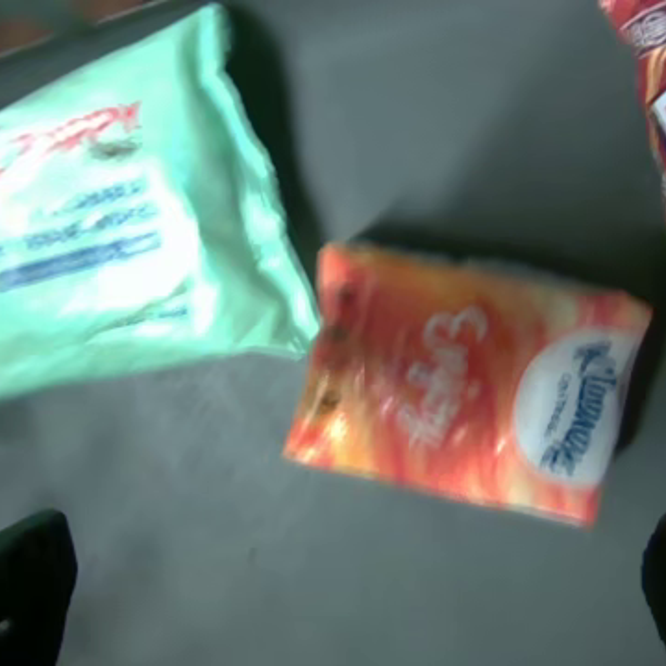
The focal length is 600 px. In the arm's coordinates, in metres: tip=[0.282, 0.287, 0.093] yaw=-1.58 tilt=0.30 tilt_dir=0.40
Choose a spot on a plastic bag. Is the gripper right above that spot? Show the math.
Plastic bag: pixel (463, 400)
Where the gripper would land: (374, 441)
Error right in the picture ≈ 0.020 m
Error up in the picture ≈ 0.011 m
Picture right, in the arm's axes = (cos(yaw), sin(yaw)) = (cos(-1.58), sin(-1.58)) = (-0.009, -1.000)
Picture up, in the arm's axes = (-sin(yaw), cos(yaw)) = (1.000, -0.009)
Move = error right · picture right + error up · picture up = 0.020 · (-0.009, -1.000) + 0.011 · (1.000, -0.009) = (0.011, -0.020) m
New position = tip + move = (0.282, 0.287) + (0.011, -0.020) = (0.293, 0.267) m
Distance to move = √(0.011² + (-0.020)²) = 0.023 m
Lined up (within 0.02 m)? 0.023 ≥ 0.02, so no
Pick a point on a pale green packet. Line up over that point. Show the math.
Pale green packet: pixel (50, 234)
Where the gripper would land: (374, 441)
Error right in the picture ≈ -0.083 m
Error up in the picture ≈ 0.047 m
Picture right, in the arm's axes = (cos(yaw), sin(yaw)) = (cos(-1.58), sin(-1.58)) = (-0.009, -1.000)
Picture up, in the arm's axes = (-sin(yaw), cos(yaw)) = (1.000, -0.009)
Move = error right · picture right + error up · picture up = -0.083 · (-0.009, -1.000) + 0.047 · (1.000, -0.009) = (0.048, 0.083) m
New position = tip + move = (0.282, 0.287) + (0.048, 0.083) = (0.330, 0.370) m
Distance to move = √(0.048² + 0.083²) = 0.096 m
Lined up to begin with (within 0.02 m)? 0.096 ≥ 0.02, so no
